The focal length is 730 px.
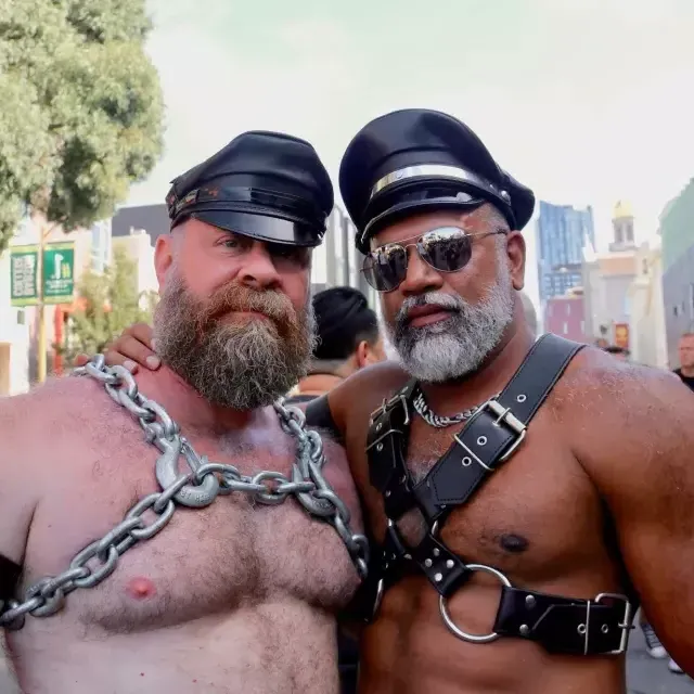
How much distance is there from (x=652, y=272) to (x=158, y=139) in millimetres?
32577

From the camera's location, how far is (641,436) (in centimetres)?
187

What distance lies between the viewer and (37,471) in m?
1.71

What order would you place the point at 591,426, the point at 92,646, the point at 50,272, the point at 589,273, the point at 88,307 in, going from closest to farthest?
the point at 92,646
the point at 591,426
the point at 50,272
the point at 88,307
the point at 589,273

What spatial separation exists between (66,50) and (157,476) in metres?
9.07

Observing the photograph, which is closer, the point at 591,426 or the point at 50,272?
the point at 591,426

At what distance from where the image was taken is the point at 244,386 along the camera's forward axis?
2.10 m

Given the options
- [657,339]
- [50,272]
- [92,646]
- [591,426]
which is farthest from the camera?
[657,339]

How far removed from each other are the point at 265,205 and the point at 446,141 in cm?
61

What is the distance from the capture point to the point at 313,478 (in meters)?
2.11

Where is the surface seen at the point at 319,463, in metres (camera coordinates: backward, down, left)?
(-2.20, 0.35, 0.08)

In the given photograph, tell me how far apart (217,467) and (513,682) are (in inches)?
37.6

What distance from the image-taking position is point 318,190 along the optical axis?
88.2 inches

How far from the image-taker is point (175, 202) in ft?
7.45

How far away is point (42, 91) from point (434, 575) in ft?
30.5

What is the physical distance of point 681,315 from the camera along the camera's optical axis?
25.8m

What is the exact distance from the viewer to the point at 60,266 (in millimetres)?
14688

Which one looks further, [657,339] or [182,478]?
[657,339]

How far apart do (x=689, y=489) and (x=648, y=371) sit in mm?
338

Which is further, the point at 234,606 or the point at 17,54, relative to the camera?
the point at 17,54

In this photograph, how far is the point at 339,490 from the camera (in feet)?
7.34

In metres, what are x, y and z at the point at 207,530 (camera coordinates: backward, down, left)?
(-1.81, 0.46, 0.35)

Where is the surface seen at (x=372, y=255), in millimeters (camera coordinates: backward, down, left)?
(-2281, -288, -80)
